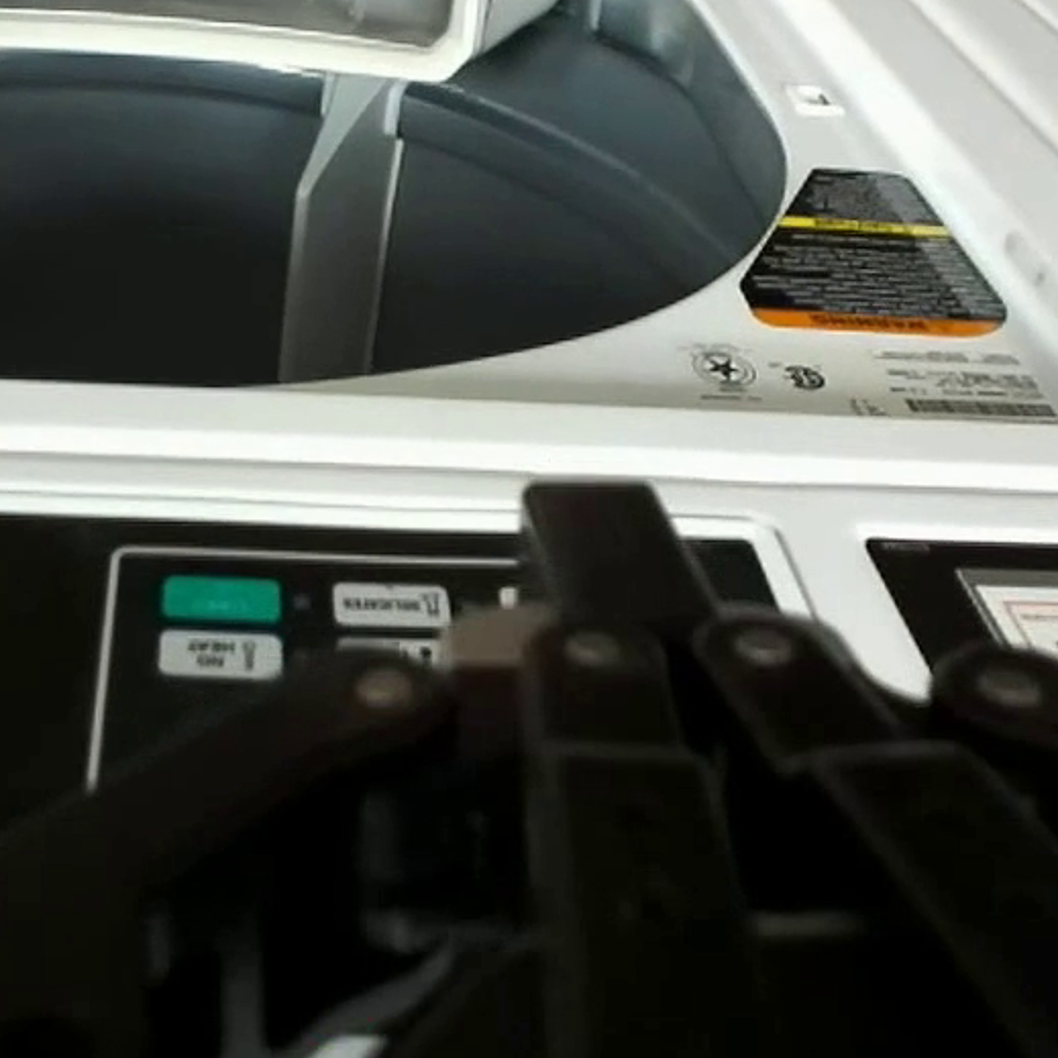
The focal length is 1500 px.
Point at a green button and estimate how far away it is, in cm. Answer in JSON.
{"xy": [221, 598], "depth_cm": 30.2}
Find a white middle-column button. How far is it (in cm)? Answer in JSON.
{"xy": [392, 604], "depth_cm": 30.5}
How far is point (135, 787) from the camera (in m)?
0.108
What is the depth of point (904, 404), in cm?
41.5
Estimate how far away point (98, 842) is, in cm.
10.1
